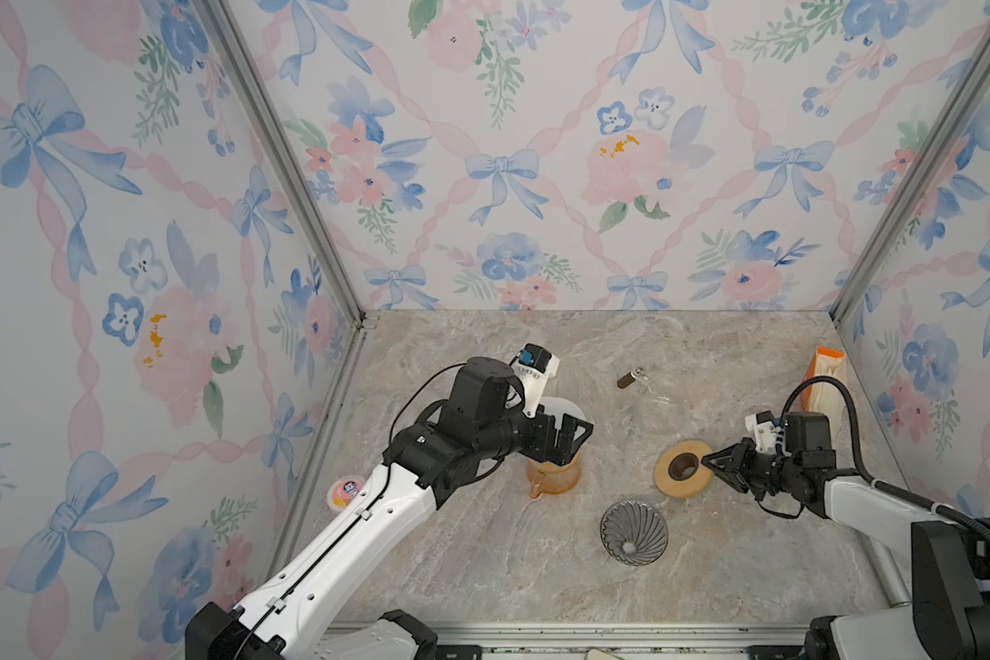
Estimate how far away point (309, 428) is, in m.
1.066
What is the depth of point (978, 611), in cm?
44.0
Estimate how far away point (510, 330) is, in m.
1.200
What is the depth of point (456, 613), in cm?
81.0
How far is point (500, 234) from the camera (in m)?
1.097
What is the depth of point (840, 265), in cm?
116.1
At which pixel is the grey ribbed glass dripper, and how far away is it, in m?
(634, 531), 0.858 m
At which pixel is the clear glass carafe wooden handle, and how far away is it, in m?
(628, 377), 1.011 m
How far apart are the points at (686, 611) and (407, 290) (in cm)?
91.1
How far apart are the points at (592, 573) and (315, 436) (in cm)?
65.3
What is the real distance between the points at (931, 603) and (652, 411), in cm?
63.1
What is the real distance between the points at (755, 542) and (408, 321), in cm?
89.3
